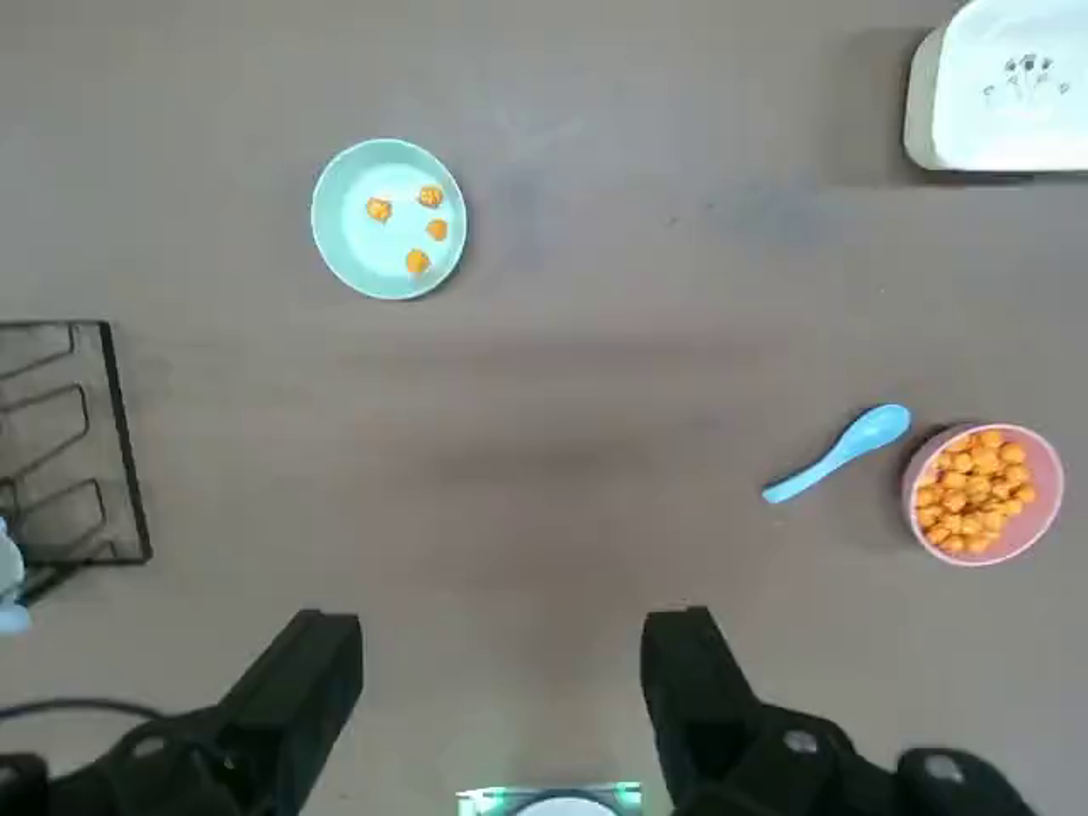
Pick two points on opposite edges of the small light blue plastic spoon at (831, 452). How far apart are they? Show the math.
True size ≈ 15.2 cm
Edge pixels: (762, 491), (909, 410)
Apparent size = √((909 - 762)² + (491 - 410)²) = 168 px
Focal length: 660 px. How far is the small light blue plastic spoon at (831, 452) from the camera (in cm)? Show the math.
Distance = focal length × true size / apparent size = 660 × 15.2 / 168 = 59.7 cm
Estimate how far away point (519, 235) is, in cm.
55.9
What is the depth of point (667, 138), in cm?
54.3
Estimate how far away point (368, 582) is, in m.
0.639
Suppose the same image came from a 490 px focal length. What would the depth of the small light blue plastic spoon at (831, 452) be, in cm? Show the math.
Distance = focal length × true size / apparent size = 490 × 15.2 / 168 = 44.3 cm
